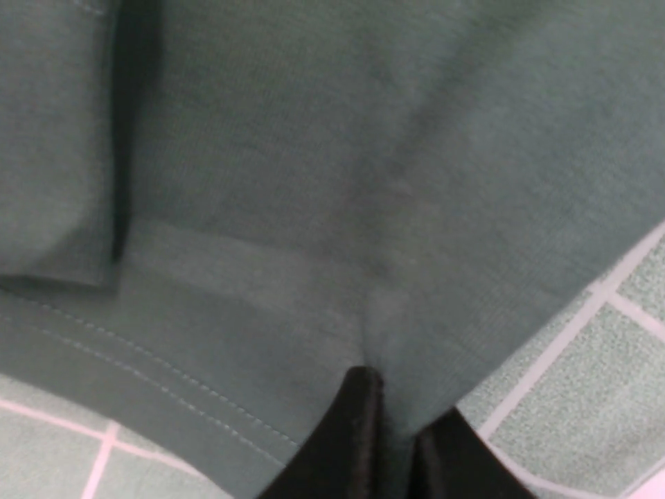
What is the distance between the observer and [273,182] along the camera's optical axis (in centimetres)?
10.5

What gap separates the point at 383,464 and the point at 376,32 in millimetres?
64

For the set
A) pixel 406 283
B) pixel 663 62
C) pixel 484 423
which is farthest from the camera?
pixel 484 423

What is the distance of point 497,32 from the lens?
87 mm

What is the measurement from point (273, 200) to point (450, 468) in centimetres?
5.2

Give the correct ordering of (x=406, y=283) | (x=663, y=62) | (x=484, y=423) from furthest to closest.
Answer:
(x=484, y=423) → (x=406, y=283) → (x=663, y=62)

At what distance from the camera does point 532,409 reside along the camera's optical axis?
0.135 metres

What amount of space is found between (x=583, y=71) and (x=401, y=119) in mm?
27

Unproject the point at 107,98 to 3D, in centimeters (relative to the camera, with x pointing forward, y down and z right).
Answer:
(9.5, -2.2, -3.3)

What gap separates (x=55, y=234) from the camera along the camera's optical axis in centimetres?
10.8

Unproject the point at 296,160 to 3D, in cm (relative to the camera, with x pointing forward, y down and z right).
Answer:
(10.3, -1.5, -0.6)

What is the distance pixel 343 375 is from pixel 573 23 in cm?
7.3

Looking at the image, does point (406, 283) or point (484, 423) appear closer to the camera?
point (406, 283)

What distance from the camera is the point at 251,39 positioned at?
92 millimetres

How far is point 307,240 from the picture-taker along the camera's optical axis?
11.1 centimetres

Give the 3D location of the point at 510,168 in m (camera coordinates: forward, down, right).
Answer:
(0.093, -0.012, 0.027)

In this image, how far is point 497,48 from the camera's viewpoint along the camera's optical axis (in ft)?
0.287

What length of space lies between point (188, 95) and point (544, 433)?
10.3cm

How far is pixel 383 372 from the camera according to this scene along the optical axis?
0.104m

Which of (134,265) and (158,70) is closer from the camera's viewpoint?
(158,70)

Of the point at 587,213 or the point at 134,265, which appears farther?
the point at 134,265

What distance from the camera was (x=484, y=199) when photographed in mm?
95
